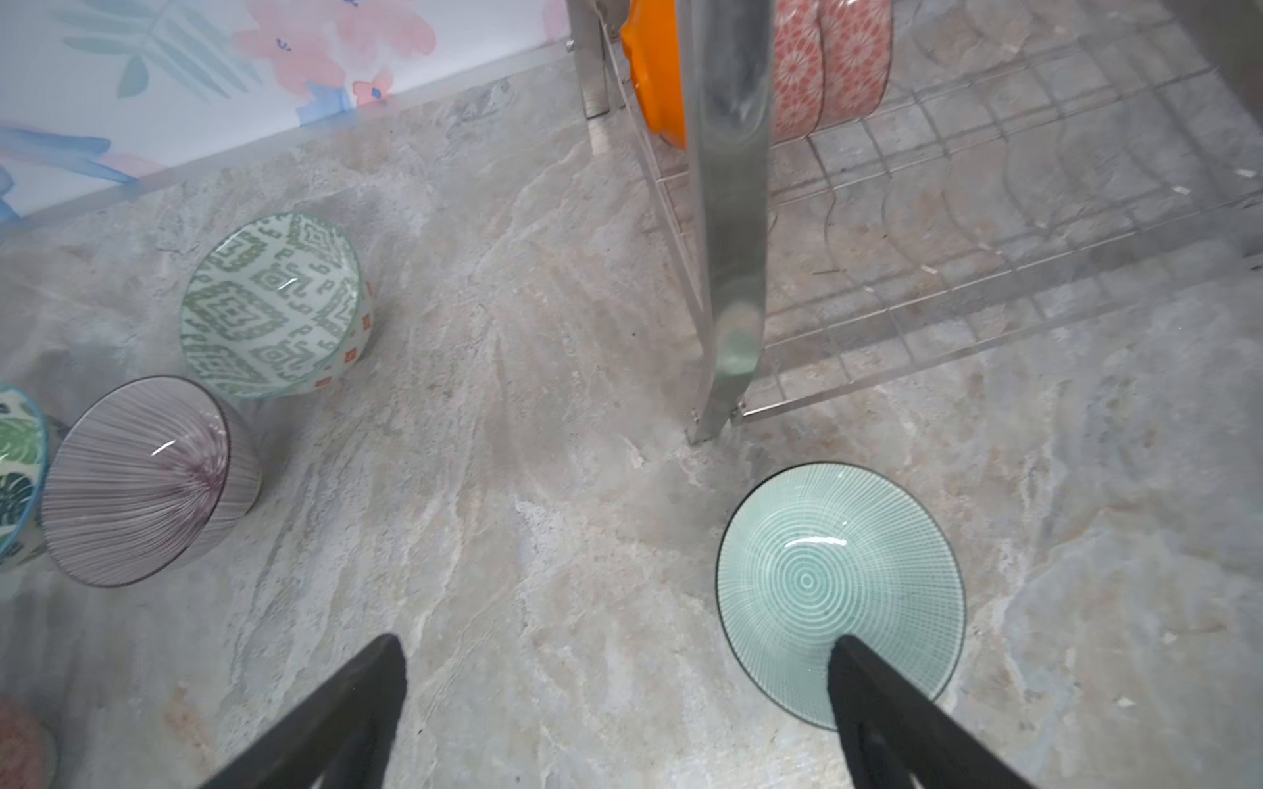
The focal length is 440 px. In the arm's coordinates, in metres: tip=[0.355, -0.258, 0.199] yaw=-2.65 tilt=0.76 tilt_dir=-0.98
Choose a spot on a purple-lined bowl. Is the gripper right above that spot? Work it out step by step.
Purple-lined bowl: pixel (151, 486)
Spot straight below the gripper: (644, 585)
Offset right in the image ≈ -0.322 m
Offset up in the image ≈ 0.058 m
Image right, in the arm's axes = (cos(yaw), sin(yaw)) = (cos(-2.65), sin(-2.65)) = (-0.882, -0.472)
Image up, in the arm's axes = (-sin(yaw), cos(yaw)) = (0.472, -0.882)
Move = offset right × image right + offset up × image up = -0.322 × (-0.882, -0.472) + 0.058 × (0.472, -0.882) = (0.311, 0.101) m
Target = tip + move = (0.355, -0.258) + (0.311, 0.101) = (0.666, -0.157) m
Distance to move = √(0.311² + 0.101²) = 0.327 m
Lined up (within 0.02 m)? 0.327 ≥ 0.02, so no
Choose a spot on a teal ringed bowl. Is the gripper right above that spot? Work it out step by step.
Teal ringed bowl: pixel (944, 571)
Spot straight below the gripper: (644, 585)
Offset right in the image ≈ 0.147 m
Offset up in the image ≈ 0.010 m
Image right, in the arm's axes = (cos(yaw), sin(yaw)) = (cos(-2.65), sin(-2.65)) = (-0.882, -0.472)
Image up, in the arm's axes = (-sin(yaw), cos(yaw)) = (0.472, -0.882)
Move = offset right × image right + offset up × image up = 0.147 × (-0.882, -0.472) + 0.010 × (0.472, -0.882) = (-0.125, -0.078) m
Target = tip + move = (0.355, -0.258) + (-0.125, -0.078) = (0.230, -0.336) m
Distance to move = √((-0.125)² + (-0.078)²) = 0.147 m
Lined up (within 0.02 m)? 0.147 ≥ 0.02, so no
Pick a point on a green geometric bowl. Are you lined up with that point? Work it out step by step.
Green geometric bowl: pixel (835, 554)
Spot straight below the gripper: (644, 585)
Offset right in the image ≈ 0.113 m
Offset up in the image ≈ 0.017 m
Image right, in the arm's axes = (cos(yaw), sin(yaw)) = (cos(-2.65), sin(-2.65)) = (-0.882, -0.472)
Image up, in the arm's axes = (-sin(yaw), cos(yaw)) = (0.472, -0.882)
Move = offset right × image right + offset up × image up = 0.113 × (-0.882, -0.472) + 0.017 × (0.472, -0.882) = (-0.092, -0.068) m
Target = tip + move = (0.355, -0.258) + (-0.092, -0.068) = (0.263, -0.326) m
Distance to move = √((-0.092)² + (-0.068)²) = 0.114 m
Lined up (within 0.02 m)? 0.114 ≥ 0.02, so no
